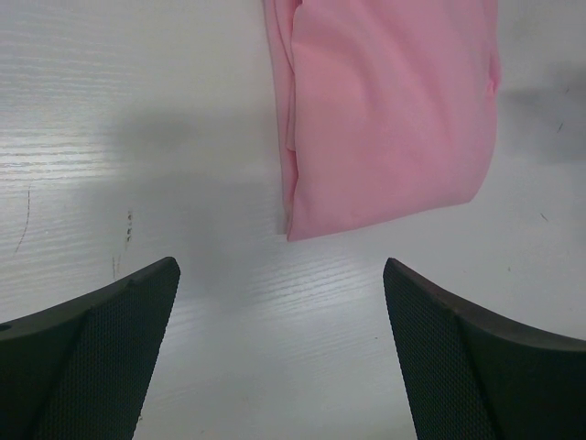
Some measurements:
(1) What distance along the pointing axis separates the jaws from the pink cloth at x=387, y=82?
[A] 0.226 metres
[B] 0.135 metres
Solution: B
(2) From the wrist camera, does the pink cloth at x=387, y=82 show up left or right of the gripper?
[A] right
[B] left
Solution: A
